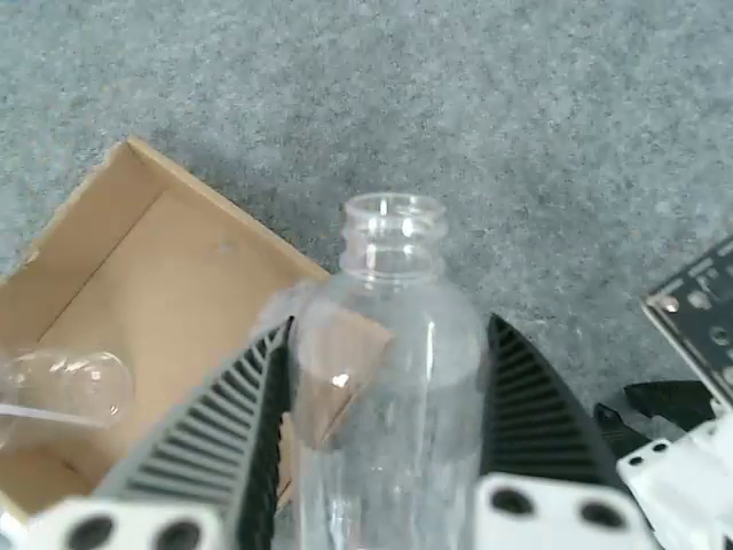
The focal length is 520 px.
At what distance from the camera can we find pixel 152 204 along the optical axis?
1.124 feet

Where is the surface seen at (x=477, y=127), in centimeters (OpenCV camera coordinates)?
(7.3, -9.9, 33.7)

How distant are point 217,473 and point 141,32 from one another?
0.38 m

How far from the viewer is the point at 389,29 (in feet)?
1.19

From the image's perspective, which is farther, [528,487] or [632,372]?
[632,372]

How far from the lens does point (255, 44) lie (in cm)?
36.7

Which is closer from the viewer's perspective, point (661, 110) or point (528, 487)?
point (528, 487)

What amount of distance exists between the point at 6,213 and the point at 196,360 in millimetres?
168

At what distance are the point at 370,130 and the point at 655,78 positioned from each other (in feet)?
0.62

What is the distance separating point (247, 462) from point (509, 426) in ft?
0.15

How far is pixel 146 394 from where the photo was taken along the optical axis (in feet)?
1.06

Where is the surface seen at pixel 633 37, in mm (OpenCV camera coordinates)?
(177, -160, 343)

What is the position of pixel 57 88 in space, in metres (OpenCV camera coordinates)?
(-0.217, -0.135, 0.365)

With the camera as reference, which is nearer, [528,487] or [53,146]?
[528,487]

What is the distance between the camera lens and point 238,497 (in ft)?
0.27

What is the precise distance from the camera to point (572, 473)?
0.08m

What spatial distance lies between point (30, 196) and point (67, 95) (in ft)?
0.25

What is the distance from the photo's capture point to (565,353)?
312 millimetres

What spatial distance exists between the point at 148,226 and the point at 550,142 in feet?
0.88

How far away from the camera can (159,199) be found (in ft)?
1.12

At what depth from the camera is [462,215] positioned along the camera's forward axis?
1.071 feet
